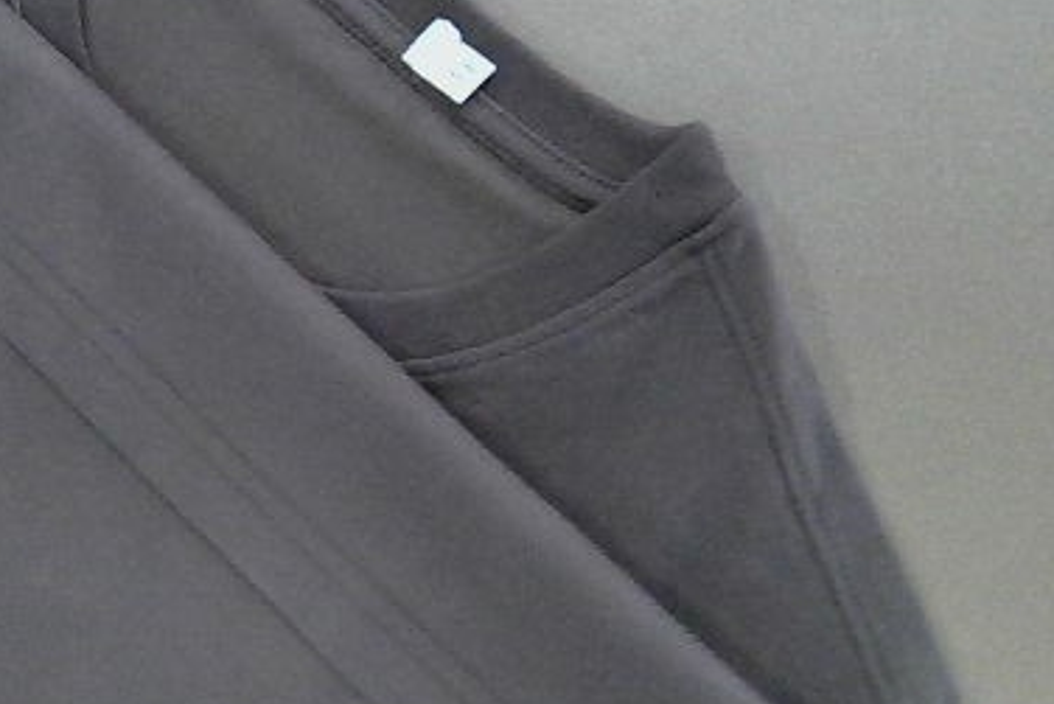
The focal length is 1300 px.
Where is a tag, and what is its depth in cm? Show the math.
Position in the image: (438, 57)
Endpoints: (420, 33), (475, 89)
Size in pixels = sqrt((475 - 420)**2 + (89 - 33)**2) = 78 px
Actual size ~ 1.9 cm
Distance = focal length * actual size / size in pixels = 1300 * 1.9 / 78 = 31.7 cm
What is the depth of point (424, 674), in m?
0.300
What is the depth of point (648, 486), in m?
0.289
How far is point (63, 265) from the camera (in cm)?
32.3
